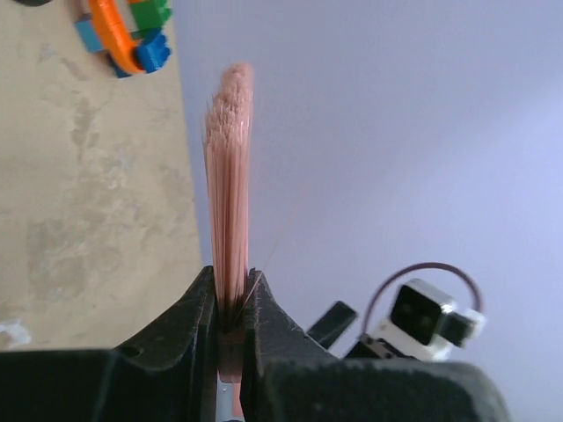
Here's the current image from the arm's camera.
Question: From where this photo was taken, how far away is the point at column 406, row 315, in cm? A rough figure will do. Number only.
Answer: 33

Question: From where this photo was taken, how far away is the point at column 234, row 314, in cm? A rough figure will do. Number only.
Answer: 11

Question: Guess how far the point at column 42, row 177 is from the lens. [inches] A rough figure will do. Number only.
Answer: 13

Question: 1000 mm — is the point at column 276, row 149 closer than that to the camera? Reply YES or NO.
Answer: YES.

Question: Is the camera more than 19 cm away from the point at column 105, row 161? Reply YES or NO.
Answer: YES.

